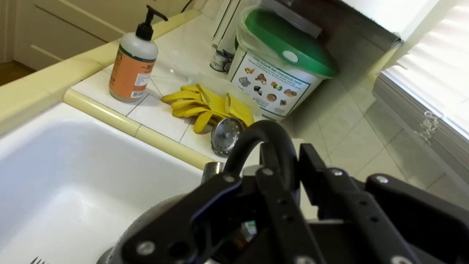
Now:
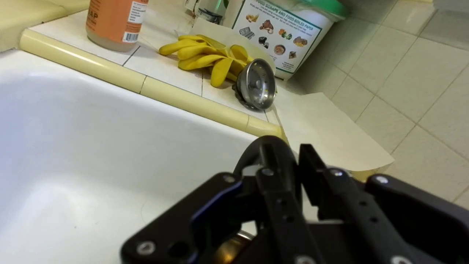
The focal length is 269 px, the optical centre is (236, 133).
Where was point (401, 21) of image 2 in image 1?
[360, 97]
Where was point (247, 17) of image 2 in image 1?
[246, 69]
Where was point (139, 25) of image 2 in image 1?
[144, 86]
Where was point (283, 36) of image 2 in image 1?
[275, 87]
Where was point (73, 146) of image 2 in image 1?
[87, 165]
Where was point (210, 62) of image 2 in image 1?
[196, 113]
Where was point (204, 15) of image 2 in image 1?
[219, 56]
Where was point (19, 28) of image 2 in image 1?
[65, 88]
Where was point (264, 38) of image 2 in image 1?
[258, 87]
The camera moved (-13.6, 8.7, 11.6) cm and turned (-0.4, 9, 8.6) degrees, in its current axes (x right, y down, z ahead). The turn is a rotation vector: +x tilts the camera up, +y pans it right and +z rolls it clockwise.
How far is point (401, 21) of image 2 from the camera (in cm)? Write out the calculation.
Same point in image 1: (360, 97)
Lens distortion: small
Corrected for the turn = (360, 97) rotated by (0.4, -9, -8.6) degrees = (306, 83)
Shift in x = 306 - 401 = -95 px
Pixels from centre = 306 - 236 = 70 px
Depth = (focal length * move right - pixels from centre * move ahead) / shift = (269 * (-13.6) - 70 * 11.6) / (-95) = (-3658.4 - 812) / (-95) = -4470.4 / (-95) = 47.1 cm
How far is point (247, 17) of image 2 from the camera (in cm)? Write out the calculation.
Same point in image 1: (246, 69)
Lens distortion: small
Corrected for the turn = (246, 69) rotated by (0.4, -9, -8.6) degrees = (194, 69)
Shift in x = 194 - 247 = -53 px
Pixels from centre = 194 - 236 = -42 px
Depth = (focal length * move right - pixels from centre * move ahead) / shift = (269 * (-13.6) - (-42) * 11.6) / (-53) = (-3658.4 - (-487.2)) / (-53) = -3171.2 / (-53) = 59.8 cm
